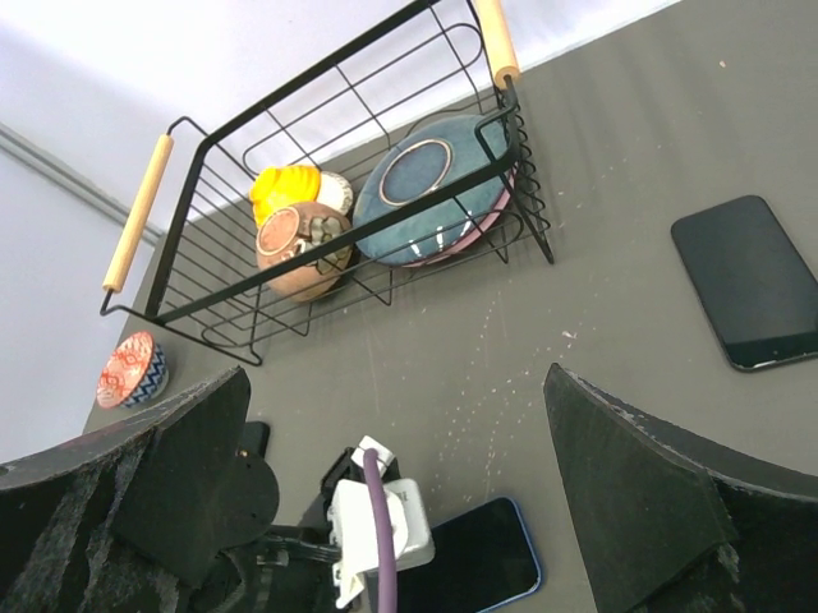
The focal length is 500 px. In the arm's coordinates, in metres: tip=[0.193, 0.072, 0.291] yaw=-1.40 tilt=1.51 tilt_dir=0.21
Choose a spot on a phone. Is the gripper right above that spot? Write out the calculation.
Phone: pixel (754, 281)
Where the gripper would land: (612, 543)
Offset right in the picture ≈ 0.145 m
Offset up in the picture ≈ 0.165 m
Picture right, in the arm's axes = (cos(yaw), sin(yaw)) = (cos(-1.40), sin(-1.40)) = (0.170, -0.985)
Picture up, in the arm's axes = (-sin(yaw), cos(yaw)) = (0.985, 0.170)
Move = offset right × picture right + offset up × picture up = 0.145 × (0.170, -0.985) + 0.165 × (0.985, 0.170) = (0.187, -0.115) m
Target = tip + move = (0.193, 0.072) + (0.187, -0.115) = (0.380, -0.043) m
Distance to move = √(0.187² + (-0.115)²) = 0.220 m
Lined up (within 0.02 m)? 0.220 ≥ 0.02, so no
